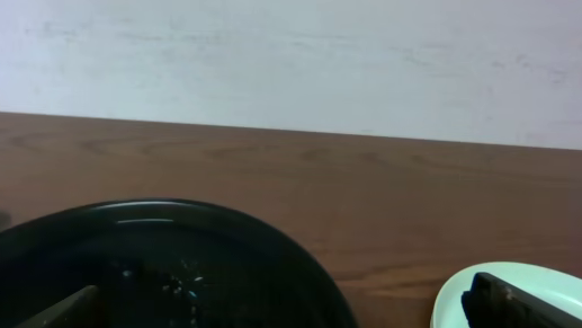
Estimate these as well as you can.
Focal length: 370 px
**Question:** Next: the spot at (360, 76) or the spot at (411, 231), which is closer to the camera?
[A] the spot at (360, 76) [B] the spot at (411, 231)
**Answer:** [B]

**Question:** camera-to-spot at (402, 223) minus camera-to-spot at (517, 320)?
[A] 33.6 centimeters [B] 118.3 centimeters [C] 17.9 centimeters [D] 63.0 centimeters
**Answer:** [A]

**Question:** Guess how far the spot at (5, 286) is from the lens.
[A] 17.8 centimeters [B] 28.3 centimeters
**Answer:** [B]

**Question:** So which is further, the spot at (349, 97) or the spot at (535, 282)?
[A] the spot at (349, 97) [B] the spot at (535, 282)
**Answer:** [A]

